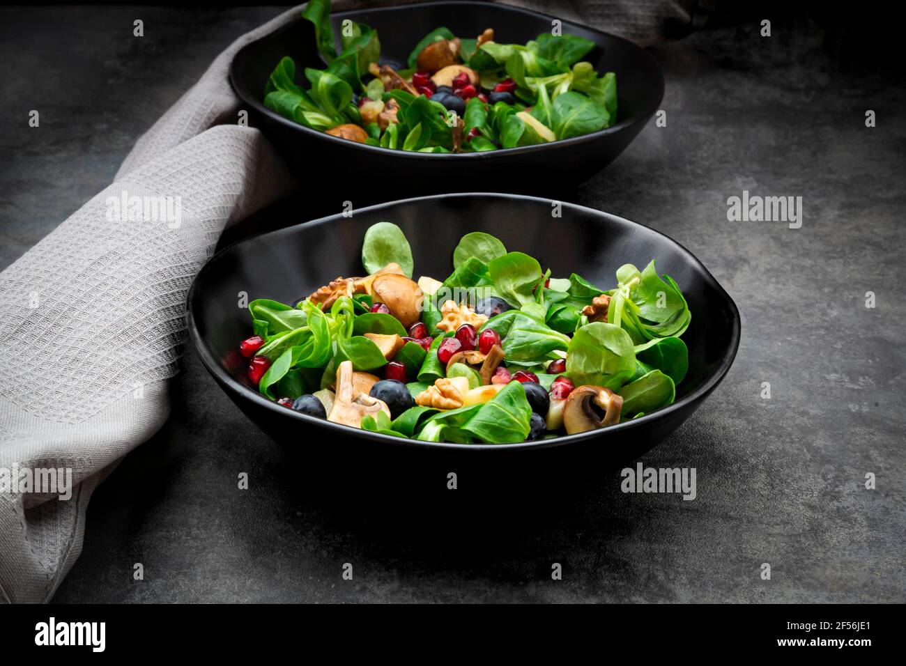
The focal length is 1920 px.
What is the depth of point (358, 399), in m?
0.667
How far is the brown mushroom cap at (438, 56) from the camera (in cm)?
94.1
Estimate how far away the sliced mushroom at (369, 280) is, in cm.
74.0
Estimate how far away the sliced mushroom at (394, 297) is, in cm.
72.9
